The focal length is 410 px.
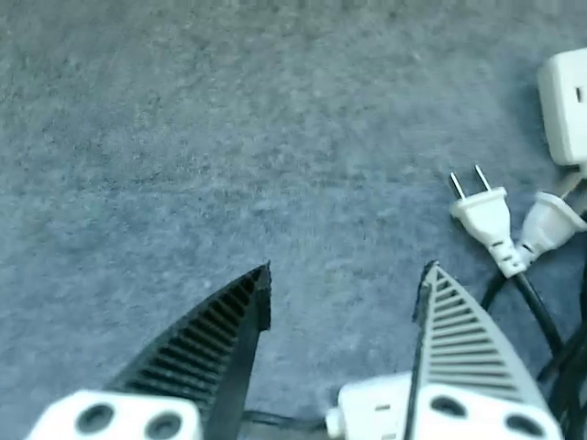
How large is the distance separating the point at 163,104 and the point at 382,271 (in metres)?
0.15

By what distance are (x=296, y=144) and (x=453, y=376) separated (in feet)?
0.51

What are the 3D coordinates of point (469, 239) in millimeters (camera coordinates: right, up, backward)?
(83, -9, -196)

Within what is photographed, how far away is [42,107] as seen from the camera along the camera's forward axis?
0.816 ft

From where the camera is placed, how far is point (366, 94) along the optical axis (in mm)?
217

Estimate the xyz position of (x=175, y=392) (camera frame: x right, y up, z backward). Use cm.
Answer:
(-2.3, -3.4, -8.2)

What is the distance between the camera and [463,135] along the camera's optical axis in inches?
8.06

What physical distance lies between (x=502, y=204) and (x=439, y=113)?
0.06 meters

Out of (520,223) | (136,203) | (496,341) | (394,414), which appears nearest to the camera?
(496,341)

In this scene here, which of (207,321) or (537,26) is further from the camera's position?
(537,26)

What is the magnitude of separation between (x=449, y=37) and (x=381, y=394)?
0.18 meters

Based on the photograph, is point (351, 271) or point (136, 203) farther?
point (136, 203)

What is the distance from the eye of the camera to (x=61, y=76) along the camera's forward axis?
25.0 centimetres

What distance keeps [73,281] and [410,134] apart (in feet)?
0.64

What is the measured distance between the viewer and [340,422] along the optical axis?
6.94 inches

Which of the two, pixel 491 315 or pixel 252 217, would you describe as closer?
pixel 491 315

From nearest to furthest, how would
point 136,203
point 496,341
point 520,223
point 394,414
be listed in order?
point 496,341 < point 394,414 < point 520,223 < point 136,203

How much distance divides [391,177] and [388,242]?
0.03 meters

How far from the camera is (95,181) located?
0.768 feet

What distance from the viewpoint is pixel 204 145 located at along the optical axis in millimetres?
227

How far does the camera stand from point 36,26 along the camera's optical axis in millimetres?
261

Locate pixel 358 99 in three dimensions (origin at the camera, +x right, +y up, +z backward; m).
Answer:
(0.034, 0.063, -0.217)

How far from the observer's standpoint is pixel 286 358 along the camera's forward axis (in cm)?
20.0
